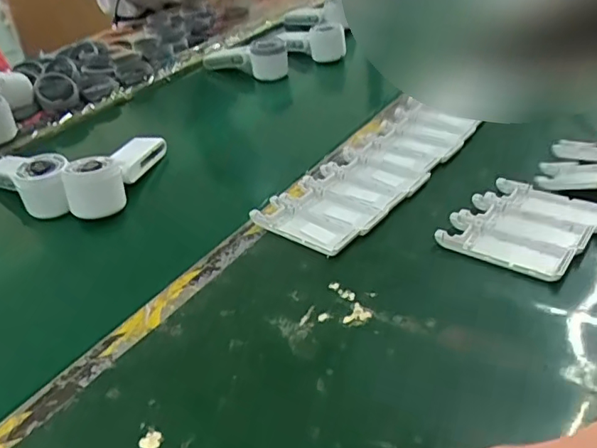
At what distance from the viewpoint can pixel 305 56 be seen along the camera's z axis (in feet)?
3.241

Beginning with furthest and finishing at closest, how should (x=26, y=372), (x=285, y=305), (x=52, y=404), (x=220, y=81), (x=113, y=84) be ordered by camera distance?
(x=26, y=372)
(x=220, y=81)
(x=113, y=84)
(x=285, y=305)
(x=52, y=404)

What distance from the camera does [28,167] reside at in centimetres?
59.7

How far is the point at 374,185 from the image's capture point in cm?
56.8

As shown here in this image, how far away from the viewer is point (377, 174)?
583 millimetres

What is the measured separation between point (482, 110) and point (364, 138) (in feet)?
0.944

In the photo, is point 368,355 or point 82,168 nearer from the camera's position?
point 368,355

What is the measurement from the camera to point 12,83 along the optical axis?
79.6 cm

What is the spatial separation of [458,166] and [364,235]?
0.552 ft

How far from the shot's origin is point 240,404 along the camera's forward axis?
0.354 meters

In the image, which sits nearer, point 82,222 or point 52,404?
point 52,404

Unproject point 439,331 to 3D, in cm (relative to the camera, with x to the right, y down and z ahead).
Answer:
(10.3, 7.8, 39.2)

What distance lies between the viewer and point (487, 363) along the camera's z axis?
1.207 ft

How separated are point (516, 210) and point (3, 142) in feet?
2.212

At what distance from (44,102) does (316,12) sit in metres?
0.589

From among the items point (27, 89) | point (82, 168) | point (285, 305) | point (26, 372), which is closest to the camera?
point (285, 305)

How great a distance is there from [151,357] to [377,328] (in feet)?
0.553

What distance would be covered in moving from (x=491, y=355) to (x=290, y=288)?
6.40 inches

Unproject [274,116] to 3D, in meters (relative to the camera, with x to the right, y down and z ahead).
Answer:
(-0.045, -0.202, 1.016)

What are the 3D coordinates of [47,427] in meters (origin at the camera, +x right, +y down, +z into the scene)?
(-0.167, 0.135, 0.358)

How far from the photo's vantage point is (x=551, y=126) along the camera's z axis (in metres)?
0.702

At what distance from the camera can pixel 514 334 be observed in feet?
1.254

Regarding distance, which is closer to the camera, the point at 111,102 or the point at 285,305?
the point at 285,305
